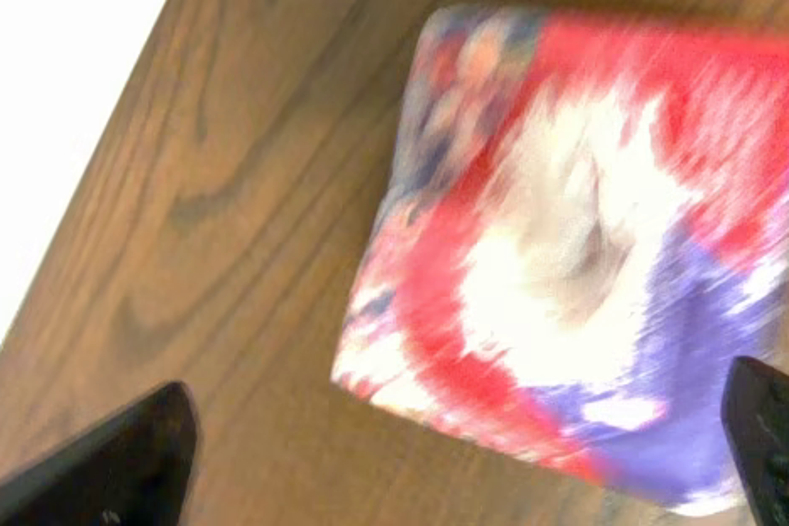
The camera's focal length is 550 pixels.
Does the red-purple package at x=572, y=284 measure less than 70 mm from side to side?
no

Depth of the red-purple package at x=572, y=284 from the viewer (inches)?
That's 6.1 in.

